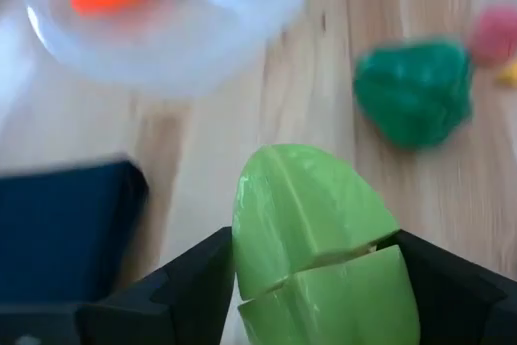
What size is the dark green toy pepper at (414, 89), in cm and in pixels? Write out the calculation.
Actual size ~ 5.0 cm
Opposite edges: (408, 45), (422, 147)
Size in pixels = sqrt((422 - 408)**2 + (147 - 45)**2) = 103 px
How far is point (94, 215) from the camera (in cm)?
15.3
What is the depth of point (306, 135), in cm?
18.1
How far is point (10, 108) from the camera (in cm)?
22.6
